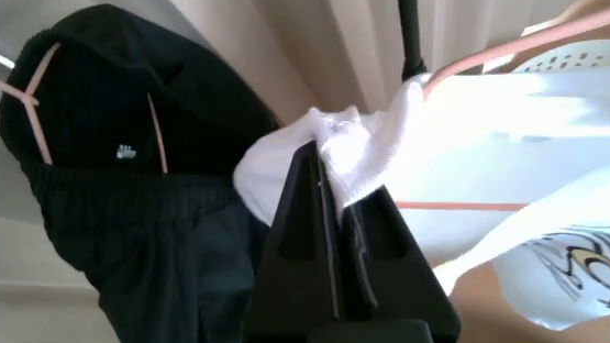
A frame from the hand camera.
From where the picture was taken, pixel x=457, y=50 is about 0.94 metres away.
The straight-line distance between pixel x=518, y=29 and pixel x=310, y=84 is 0.65 metres.
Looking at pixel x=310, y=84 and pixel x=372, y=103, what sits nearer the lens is pixel x=310, y=84.
